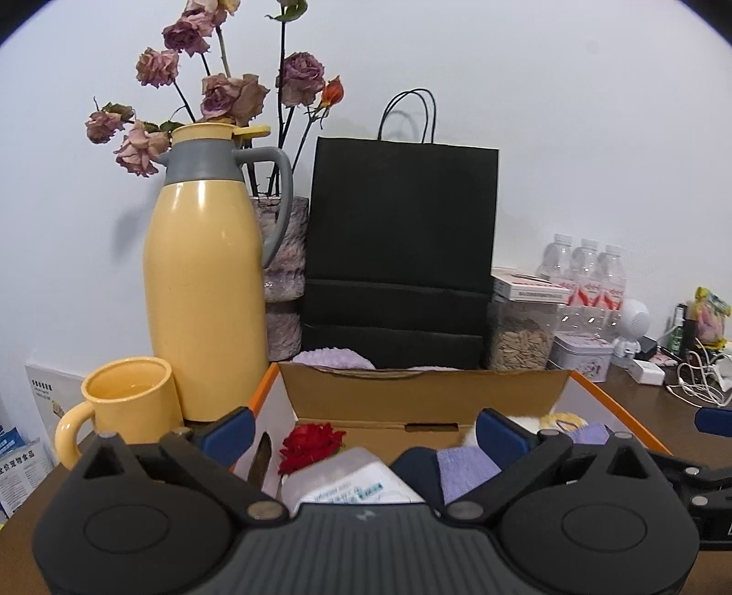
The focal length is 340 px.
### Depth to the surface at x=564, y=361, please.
18.1 inches

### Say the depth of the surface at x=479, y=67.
17.1 inches

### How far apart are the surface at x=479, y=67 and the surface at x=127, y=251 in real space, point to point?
29.5 inches

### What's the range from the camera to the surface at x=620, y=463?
2.9 inches

